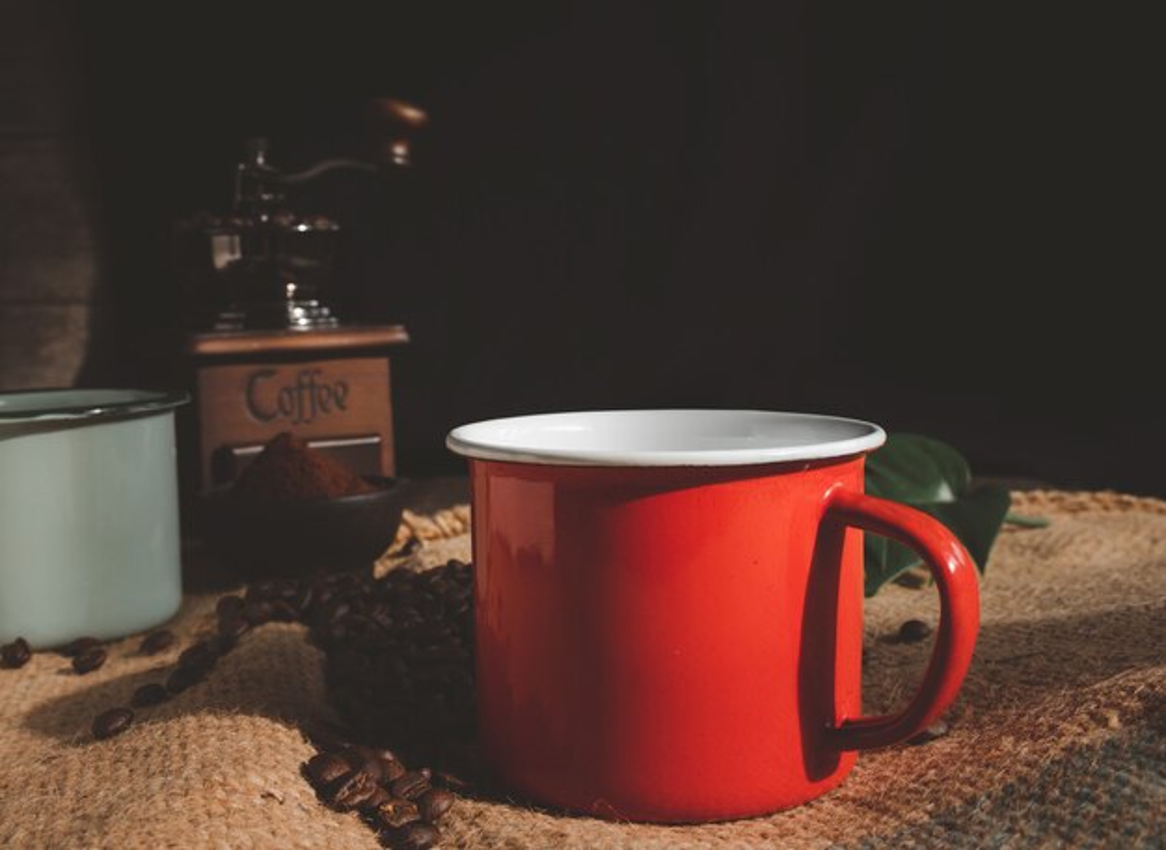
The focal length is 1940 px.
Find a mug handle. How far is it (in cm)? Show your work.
Location: (950, 614)
Opposite edges: (911, 507), (919, 731)
Size in the image = √((919 - 911)² + (731 - 507)²) = 224 px
True size ≈ 4.9 cm
Depth = focal length · true size / size in the image = 1940 · 4.9 / 224 = 42.4 cm
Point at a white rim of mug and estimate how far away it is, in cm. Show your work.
Location: (658, 457)
Opposite edges: (446, 442), (885, 438)
Size in the image = √((885 - 446)² + (442 - 438)²) = 439 px
True size ≈ 9.8 cm
Depth = focal length · true size / size in the image = 1940 · 9.8 / 439 = 43.3 cm
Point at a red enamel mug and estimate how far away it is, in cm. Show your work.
Location: (686, 608)
Opposite edges: (477, 586), (973, 634)
Size in the image = √((973 - 477)² + (634 - 586)²) = 498 px
True size ≈ 11.1 cm
Depth = focal length · true size / size in the image = 1940 · 11.1 / 498 = 43.2 cm
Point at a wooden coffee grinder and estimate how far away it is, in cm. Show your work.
Location: (285, 321)
Opposite edges: (230, 481), (379, 101)
Size in the image = √((379 - 230)² + (481 - 101)²) = 408 px
True size ≈ 16.5 cm
Depth = focal length · true size / size in the image = 1940 · 16.5 / 408 = 78.5 cm
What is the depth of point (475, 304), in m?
0.987
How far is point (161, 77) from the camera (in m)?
0.907
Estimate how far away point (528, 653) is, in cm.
44.1
